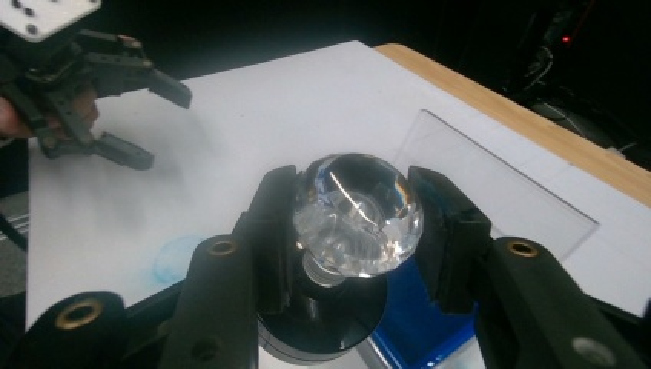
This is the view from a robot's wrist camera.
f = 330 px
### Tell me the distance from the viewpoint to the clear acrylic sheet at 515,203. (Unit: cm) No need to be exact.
~21 centimeters.

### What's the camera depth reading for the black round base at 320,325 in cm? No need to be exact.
~12 centimeters.

